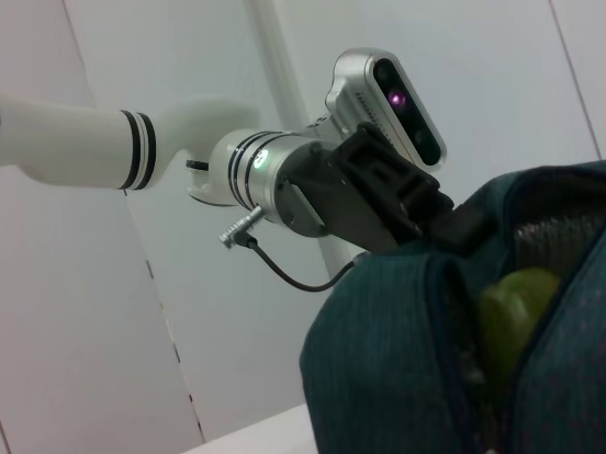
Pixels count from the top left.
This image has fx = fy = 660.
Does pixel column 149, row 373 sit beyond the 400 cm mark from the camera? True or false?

False.

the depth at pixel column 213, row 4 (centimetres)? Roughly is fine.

143 cm.

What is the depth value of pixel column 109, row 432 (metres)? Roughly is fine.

1.46 m.

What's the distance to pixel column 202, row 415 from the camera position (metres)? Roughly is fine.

1.51 m.

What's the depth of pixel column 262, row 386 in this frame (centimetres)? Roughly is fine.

152 cm.

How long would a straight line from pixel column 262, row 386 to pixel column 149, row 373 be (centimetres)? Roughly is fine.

25 cm.

